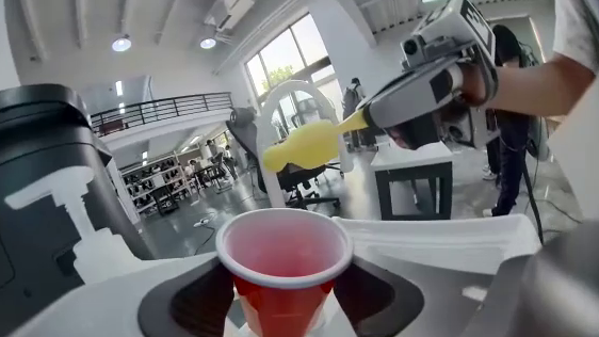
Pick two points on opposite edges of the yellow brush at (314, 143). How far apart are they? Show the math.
Physical size ~ 2.9 cm
Opposite edges: (308, 124), (322, 163)
Size in pixels = sqrt((322 - 308)**2 + (163 - 124)**2) = 41 px
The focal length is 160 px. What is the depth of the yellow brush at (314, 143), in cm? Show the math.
Depth = focal length * physical size / size in pixels = 160 * 2.9 / 41 = 11.3 cm
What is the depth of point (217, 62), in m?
5.323
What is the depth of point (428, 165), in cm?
59.9
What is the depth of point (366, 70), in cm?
324.4
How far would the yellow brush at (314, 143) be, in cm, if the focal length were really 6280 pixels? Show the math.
Depth = focal length * physical size / size in pixels = 6280 * 2.9 / 41 = 444.2 cm
